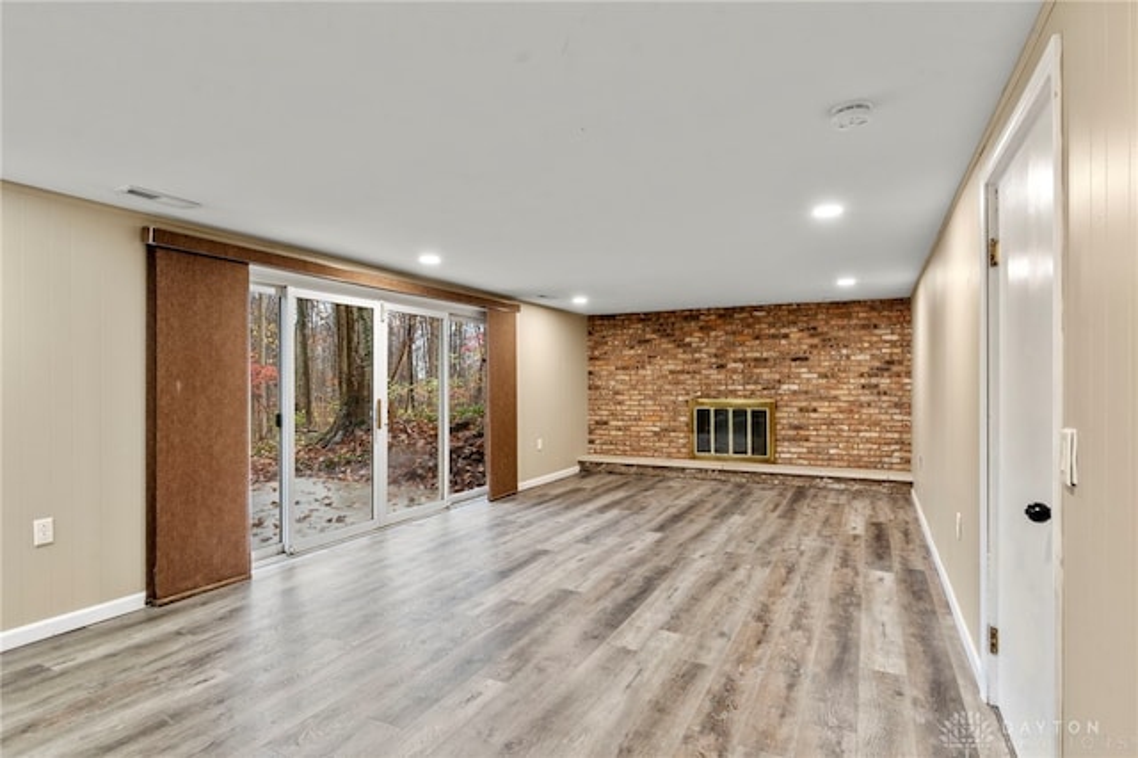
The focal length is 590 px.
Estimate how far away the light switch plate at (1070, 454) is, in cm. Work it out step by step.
Endpoints: (1069, 427), (1069, 487)
Actual size ≈ 13.2 cm
Apparent size = 487 - 427 = 60 px
Distance = focal length × actual size / apparent size = 590 × 13.2 / 60 = 129.8 cm
